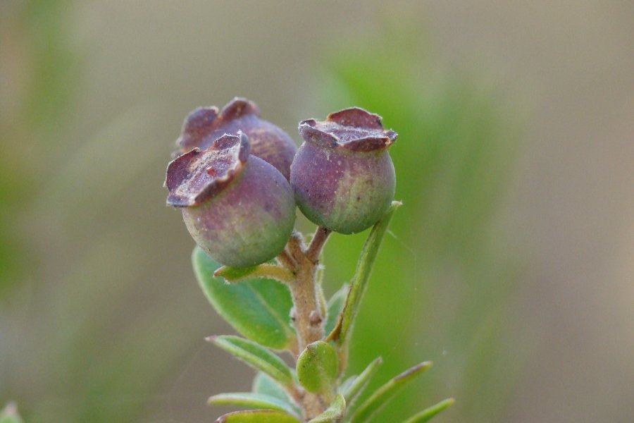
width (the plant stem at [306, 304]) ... 0.2cm
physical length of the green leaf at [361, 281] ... 1.2cm
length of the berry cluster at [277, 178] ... 1.5cm
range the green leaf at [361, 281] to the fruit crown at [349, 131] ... 1.0cm
